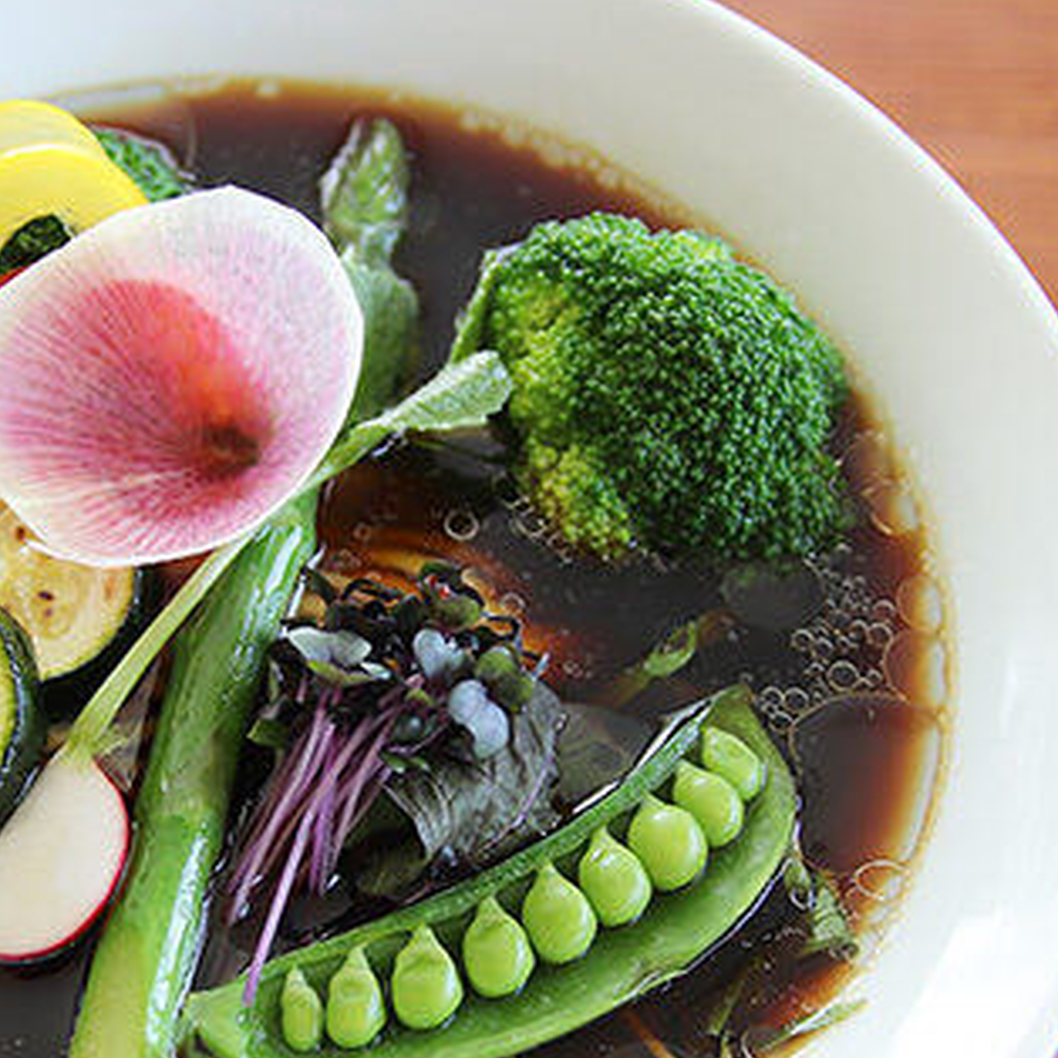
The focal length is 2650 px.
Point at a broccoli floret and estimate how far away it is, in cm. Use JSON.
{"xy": [662, 392], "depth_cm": 34.6}
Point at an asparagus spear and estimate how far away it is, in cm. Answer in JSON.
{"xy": [213, 749], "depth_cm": 33.7}
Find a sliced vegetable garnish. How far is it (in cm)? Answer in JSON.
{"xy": [163, 379], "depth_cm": 33.7}
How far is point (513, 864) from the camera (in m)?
0.330
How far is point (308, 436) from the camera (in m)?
0.331
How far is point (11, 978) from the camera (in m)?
0.333
